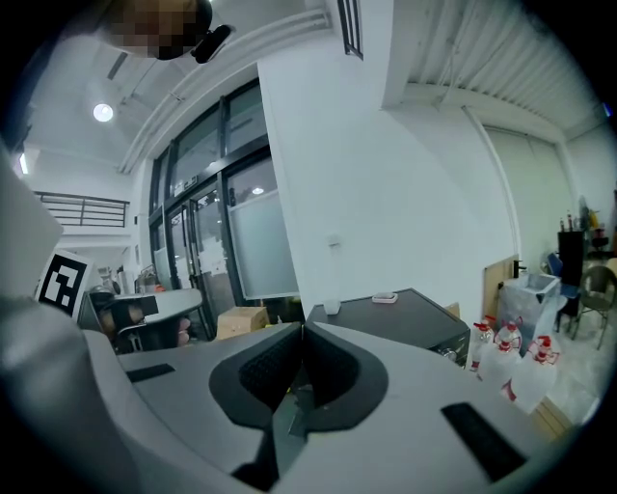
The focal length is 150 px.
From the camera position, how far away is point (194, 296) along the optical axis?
0.155 m

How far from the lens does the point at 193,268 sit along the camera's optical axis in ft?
6.422

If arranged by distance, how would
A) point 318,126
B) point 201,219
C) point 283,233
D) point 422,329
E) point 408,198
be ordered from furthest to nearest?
point 201,219
point 283,233
point 318,126
point 408,198
point 422,329

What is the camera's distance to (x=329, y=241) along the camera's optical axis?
113.8 centimetres

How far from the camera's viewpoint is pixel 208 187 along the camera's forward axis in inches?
71.33

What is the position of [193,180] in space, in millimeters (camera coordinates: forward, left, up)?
(1800, 1727, 1074)

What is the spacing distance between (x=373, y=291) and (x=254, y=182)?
5.739 ft

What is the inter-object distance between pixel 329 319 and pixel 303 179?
107.3 centimetres

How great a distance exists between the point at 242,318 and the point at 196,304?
130.5 centimetres

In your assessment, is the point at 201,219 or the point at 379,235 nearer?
the point at 379,235

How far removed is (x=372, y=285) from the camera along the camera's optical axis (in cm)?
105.9

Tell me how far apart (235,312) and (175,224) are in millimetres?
2016

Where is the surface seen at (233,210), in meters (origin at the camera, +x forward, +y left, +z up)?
(1.754, 0.928, 0.515)

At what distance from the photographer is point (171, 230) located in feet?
6.946

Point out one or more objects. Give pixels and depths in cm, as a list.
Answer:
- washing machine (390,317): 49.7 cm

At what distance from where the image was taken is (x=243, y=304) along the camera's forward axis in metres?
1.682

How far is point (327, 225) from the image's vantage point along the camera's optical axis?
113.4 centimetres
